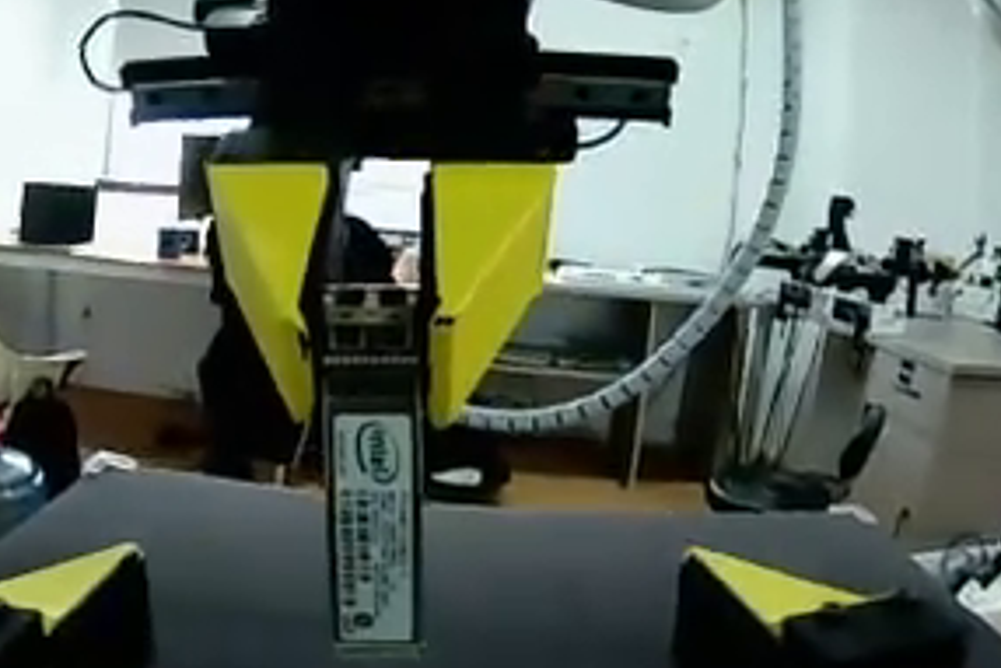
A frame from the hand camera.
Set the gripper width for the optical module: how wide is it? Use inches. Use a full sentence.
Answer:
The true width of the optical module is 0.5 inches.
